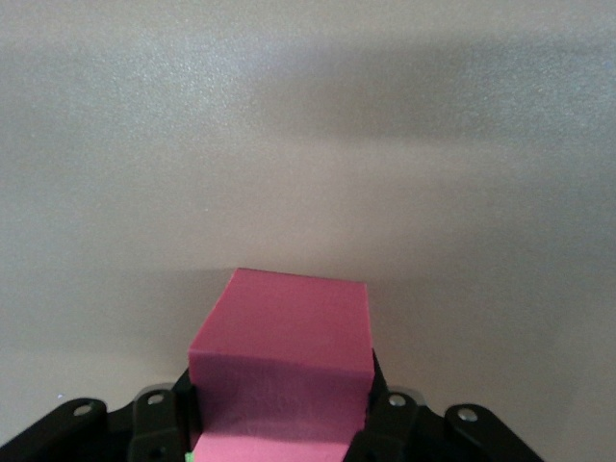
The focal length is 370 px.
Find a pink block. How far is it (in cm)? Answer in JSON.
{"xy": [281, 366], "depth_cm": 11.7}
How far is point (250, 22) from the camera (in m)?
0.14
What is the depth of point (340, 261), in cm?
16.7
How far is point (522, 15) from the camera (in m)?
0.13
